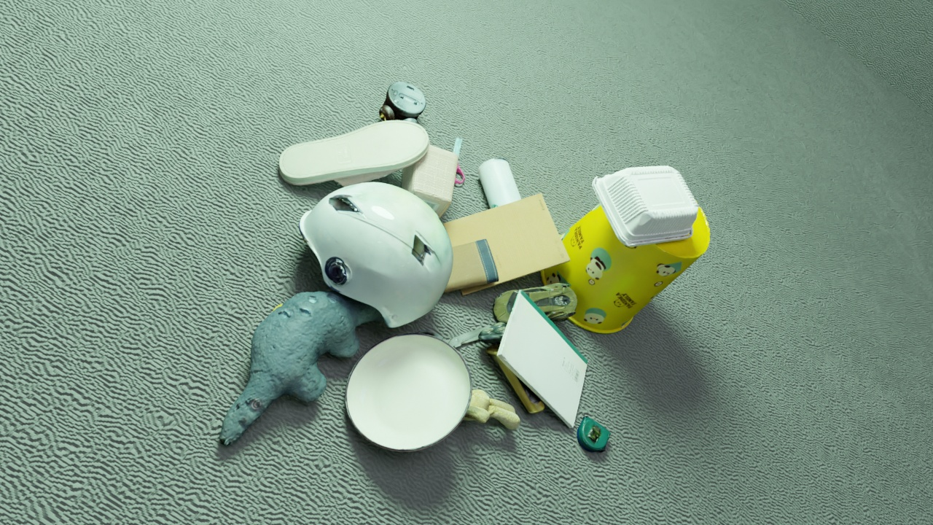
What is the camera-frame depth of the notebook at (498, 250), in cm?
124.8
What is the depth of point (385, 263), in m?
1.00
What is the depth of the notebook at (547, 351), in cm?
116.3
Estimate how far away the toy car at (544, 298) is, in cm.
122.4
